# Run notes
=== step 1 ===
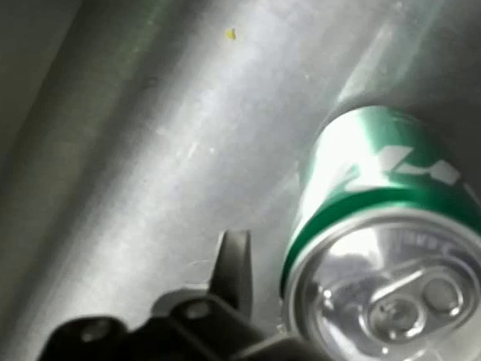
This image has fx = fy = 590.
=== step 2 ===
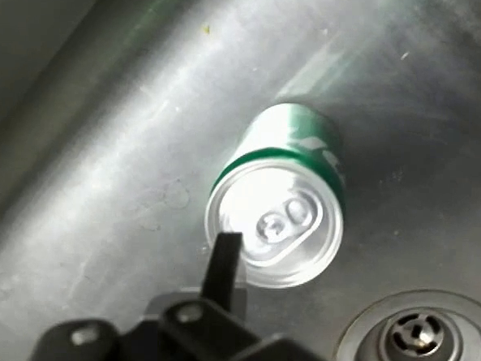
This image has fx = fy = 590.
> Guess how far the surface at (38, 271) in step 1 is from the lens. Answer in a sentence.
Looking through the camera, the surface at (38, 271) in step 1 is about 27 cm away.
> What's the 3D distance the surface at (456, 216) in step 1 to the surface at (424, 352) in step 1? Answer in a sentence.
Taking depth into account, the surface at (456, 216) in step 1 and the surface at (424, 352) in step 1 are 4 cm apart.
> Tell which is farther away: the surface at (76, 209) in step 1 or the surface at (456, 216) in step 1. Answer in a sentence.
In terms of distance to the camera, between the surface at (76, 209) in step 1 and the surface at (456, 216) in step 1 the larger belongs to the surface at (76, 209) in step 1.
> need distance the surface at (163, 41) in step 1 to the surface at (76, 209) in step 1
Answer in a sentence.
The distance separating the surface at (163, 41) in step 1 and the surface at (76, 209) in step 1 is roughly 8 cm.
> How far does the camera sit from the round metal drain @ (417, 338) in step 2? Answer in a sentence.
The camera is separated from the round metal drain @ (417, 338) in step 2 by 38 cm.
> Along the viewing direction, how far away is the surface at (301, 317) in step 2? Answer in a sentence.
From the look of it, the surface at (301, 317) in step 2 is 36 cm from the camera.
